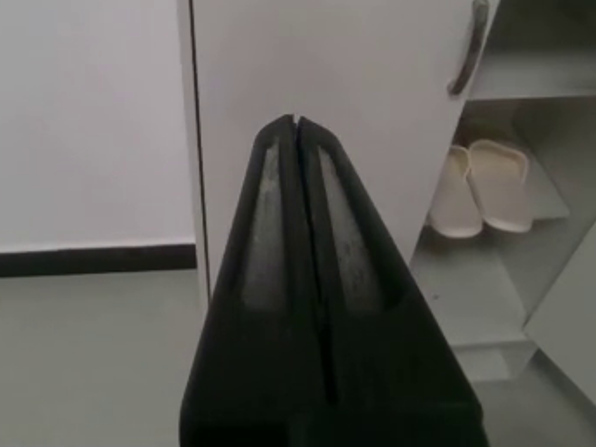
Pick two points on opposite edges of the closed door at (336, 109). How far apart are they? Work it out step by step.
Actual span ≈ 22.8 cm
Edges: (198, 111), (462, 108)
Span in the image = √((462 − 198)² + (111 − 108)²) = 264 px
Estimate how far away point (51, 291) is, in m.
1.00
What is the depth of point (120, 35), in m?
0.71
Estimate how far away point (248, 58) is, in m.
0.43
